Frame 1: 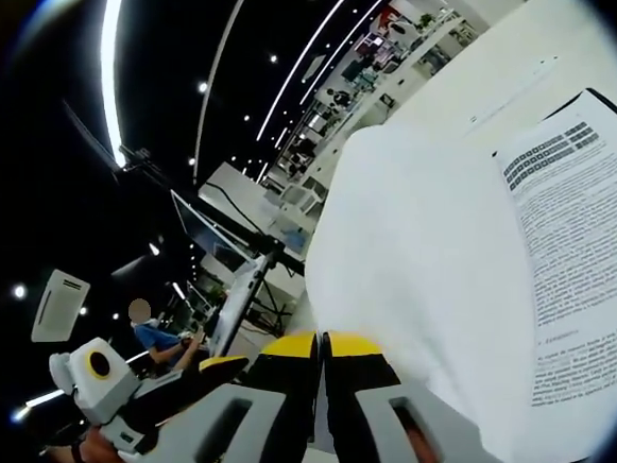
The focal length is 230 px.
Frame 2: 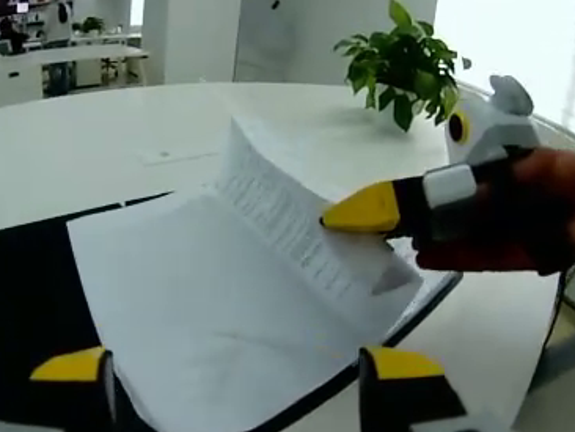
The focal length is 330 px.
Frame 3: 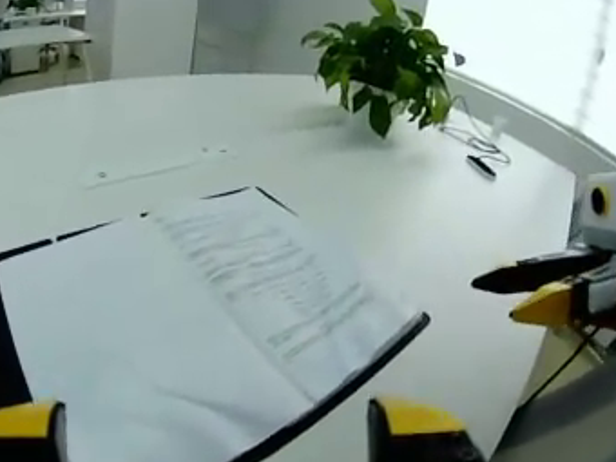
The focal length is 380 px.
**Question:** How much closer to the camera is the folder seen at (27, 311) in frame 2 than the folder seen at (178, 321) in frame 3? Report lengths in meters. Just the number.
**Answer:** 0.106

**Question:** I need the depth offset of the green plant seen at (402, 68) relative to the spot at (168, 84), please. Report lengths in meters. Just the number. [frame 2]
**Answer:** -1.803

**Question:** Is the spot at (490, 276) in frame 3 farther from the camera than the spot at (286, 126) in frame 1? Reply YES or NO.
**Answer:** NO

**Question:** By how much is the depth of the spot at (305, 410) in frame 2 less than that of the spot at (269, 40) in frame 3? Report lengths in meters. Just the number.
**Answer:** 2.772

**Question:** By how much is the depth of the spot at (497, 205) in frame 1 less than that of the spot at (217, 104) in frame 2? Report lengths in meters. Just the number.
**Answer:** 0.702

